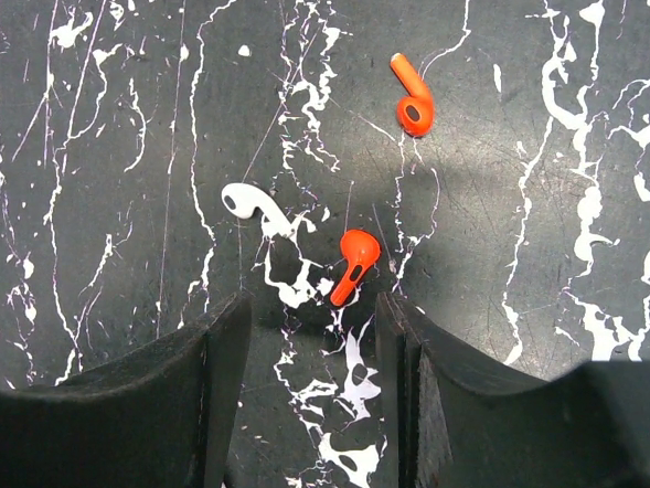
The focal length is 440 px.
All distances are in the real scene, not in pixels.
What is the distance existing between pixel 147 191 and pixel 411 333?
0.14 m

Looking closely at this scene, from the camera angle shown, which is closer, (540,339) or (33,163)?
(540,339)

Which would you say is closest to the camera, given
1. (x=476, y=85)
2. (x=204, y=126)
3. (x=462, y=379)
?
(x=462, y=379)

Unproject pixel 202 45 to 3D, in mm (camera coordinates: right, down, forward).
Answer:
(-52, -83, 184)

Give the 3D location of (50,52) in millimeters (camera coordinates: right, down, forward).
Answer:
(-123, -86, 197)

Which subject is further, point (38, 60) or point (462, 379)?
point (38, 60)

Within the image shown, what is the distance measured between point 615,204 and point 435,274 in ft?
0.24

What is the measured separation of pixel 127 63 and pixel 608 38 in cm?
19.4

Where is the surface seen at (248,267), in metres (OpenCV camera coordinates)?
(-0.033, 0.010, 0.192)

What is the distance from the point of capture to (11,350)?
0.22 meters

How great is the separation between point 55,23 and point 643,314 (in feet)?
0.91

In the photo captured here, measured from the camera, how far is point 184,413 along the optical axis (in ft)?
0.26

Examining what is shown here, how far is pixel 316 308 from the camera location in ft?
0.62

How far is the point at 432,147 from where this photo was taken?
0.566 ft

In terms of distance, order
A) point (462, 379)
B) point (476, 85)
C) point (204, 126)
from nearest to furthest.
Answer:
1. point (462, 379)
2. point (476, 85)
3. point (204, 126)

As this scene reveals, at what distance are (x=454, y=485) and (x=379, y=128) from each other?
0.14 m

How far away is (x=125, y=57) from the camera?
191 mm

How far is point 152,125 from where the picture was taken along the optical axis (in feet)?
0.63

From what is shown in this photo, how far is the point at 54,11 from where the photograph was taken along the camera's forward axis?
19.4 centimetres

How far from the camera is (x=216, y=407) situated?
101 mm

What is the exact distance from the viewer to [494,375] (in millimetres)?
74

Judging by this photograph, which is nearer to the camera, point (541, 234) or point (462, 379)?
point (462, 379)

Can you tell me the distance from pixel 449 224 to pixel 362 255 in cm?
3.8
